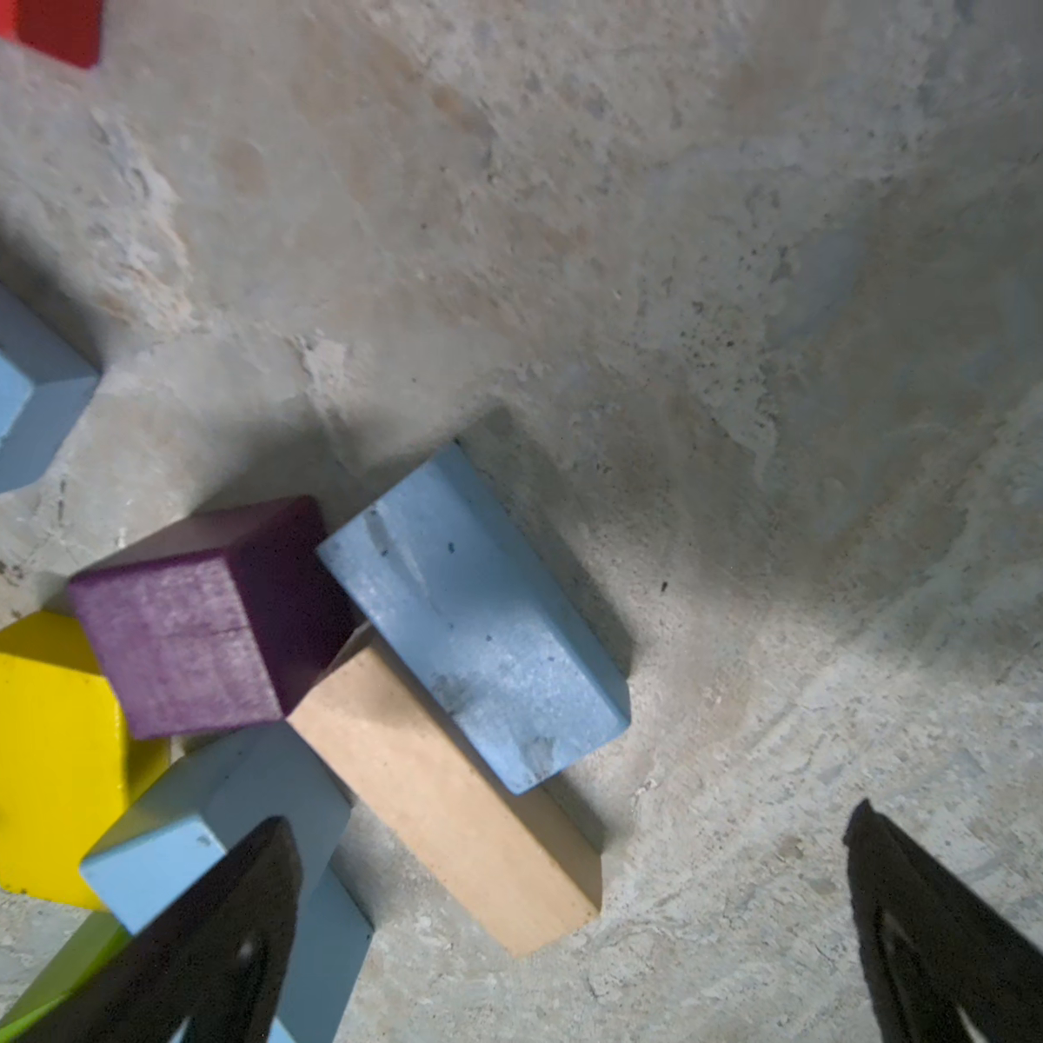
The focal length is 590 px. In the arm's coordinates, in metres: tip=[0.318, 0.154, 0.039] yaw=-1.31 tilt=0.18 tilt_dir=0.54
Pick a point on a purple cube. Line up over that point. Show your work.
Purple cube: pixel (217, 621)
Going straight down, the gripper lands at: (568, 760)
Error right in the image: about -0.056 m
Error up in the image: about 0.035 m
Image right, in the arm's axes = (cos(yaw), sin(yaw)) = (cos(-1.31), sin(-1.31)) = (0.258, -0.966)
Image up, in the arm's axes = (-sin(yaw), cos(yaw)) = (0.966, 0.258)
Move = error right * image right + error up * image up = -0.056 * (0.258, -0.966) + 0.035 * (0.966, 0.258) = (0.019, 0.063) m
Target = tip + move = (0.318, 0.154) + (0.019, 0.063) = (0.337, 0.217) m
Distance to move = sqrt(0.019^2 + 0.063^2) = 0.066 m
Lined up already (within 0.02 m)? 0.066 >= 0.02, so no
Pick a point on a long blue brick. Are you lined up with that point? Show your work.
Long blue brick: pixel (474, 621)
Going straight down, the gripper lands at: (568, 760)
Error right in the image: about -0.017 m
Error up in the image: about 0.028 m
Image right, in the arm's axes = (cos(yaw), sin(yaw)) = (cos(-1.31), sin(-1.31)) = (0.258, -0.966)
Image up, in the arm's axes = (-sin(yaw), cos(yaw)) = (0.966, 0.258)
Move = error right * image right + error up * image up = -0.017 * (0.258, -0.966) + 0.028 * (0.966, 0.258) = (0.023, 0.024) m
Target = tip + move = (0.318, 0.154) + (0.023, 0.024) = (0.341, 0.178) m
Distance to move = sqrt(0.023^2 + 0.024^2) = 0.033 m
Lined up (within 0.02 m)? 0.033 >= 0.02, so no
